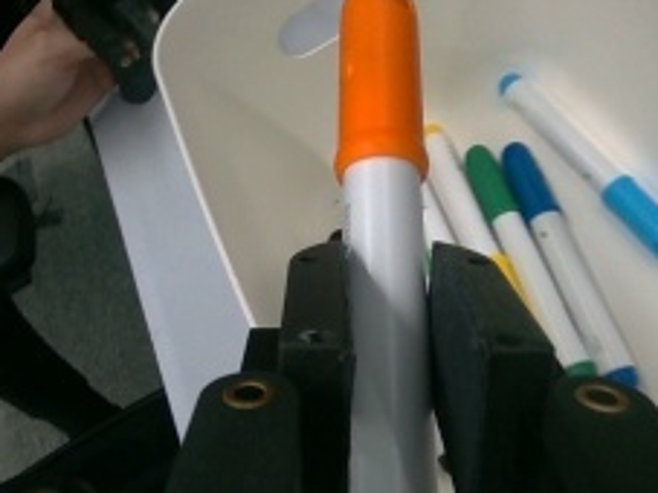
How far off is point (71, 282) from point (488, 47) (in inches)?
45.39

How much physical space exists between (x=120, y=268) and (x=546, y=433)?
1.283 m

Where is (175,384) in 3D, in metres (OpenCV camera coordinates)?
(-0.085, 0.076, 0.347)

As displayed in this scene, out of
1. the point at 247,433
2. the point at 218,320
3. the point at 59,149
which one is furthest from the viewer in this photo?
the point at 59,149

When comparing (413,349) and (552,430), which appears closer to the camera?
(552,430)

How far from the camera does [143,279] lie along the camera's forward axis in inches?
15.13

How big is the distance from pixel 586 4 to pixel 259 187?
0.560 feet

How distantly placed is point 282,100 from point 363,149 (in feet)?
0.654

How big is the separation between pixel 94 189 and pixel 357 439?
141.0 cm

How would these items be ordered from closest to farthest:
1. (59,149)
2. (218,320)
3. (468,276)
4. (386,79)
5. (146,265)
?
1. (468,276)
2. (386,79)
3. (218,320)
4. (146,265)
5. (59,149)

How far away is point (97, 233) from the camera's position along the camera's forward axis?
1329 millimetres

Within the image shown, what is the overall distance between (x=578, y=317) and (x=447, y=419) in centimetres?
21.5

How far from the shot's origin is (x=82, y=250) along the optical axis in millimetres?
1321

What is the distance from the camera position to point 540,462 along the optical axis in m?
0.071

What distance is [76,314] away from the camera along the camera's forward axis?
1.251 m

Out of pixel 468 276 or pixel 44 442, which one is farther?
pixel 44 442

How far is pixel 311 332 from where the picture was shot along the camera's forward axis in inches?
3.10

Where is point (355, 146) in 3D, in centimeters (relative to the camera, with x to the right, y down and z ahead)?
(0.5, -2.0, 12.4)

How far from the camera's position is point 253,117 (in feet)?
1.005

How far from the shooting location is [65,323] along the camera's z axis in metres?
1.249

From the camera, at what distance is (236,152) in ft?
0.927

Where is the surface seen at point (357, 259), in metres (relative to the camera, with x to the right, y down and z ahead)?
(0.005, 0.002, 0.107)
